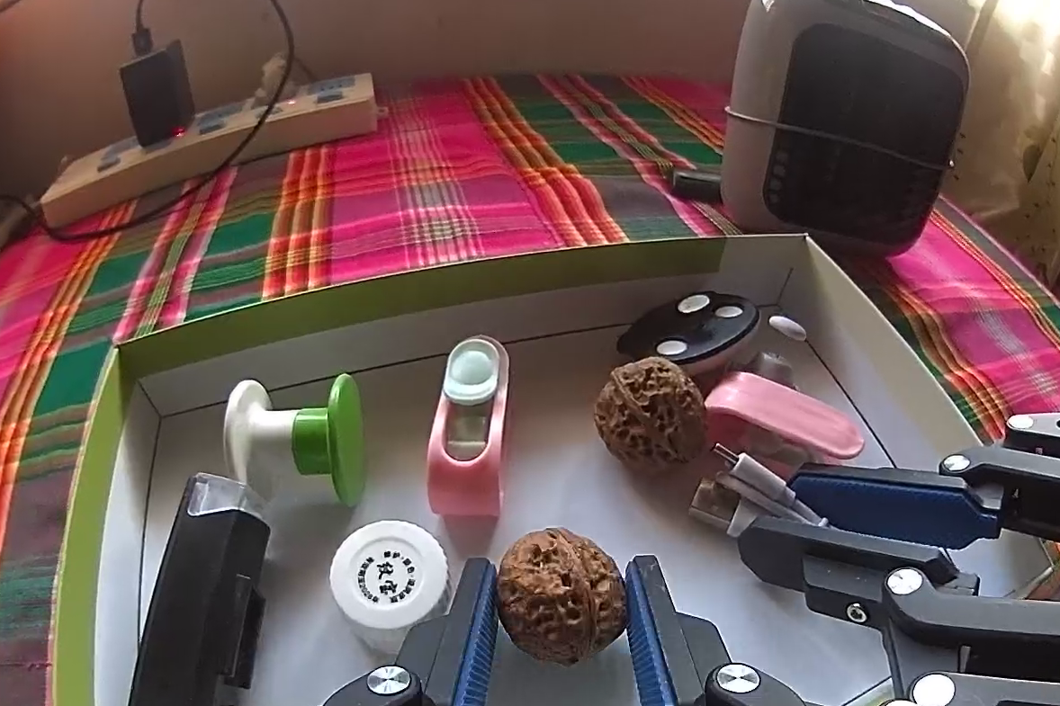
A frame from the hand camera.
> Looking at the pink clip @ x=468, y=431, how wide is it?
1.8 cm
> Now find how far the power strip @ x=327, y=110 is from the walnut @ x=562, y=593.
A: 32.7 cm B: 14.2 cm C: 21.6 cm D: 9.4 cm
A
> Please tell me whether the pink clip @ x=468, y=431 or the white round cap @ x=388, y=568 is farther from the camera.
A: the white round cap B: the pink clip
B
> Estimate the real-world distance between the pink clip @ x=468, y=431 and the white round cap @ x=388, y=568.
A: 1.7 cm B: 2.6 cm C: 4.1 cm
C
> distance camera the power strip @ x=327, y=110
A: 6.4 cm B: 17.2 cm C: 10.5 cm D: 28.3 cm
D
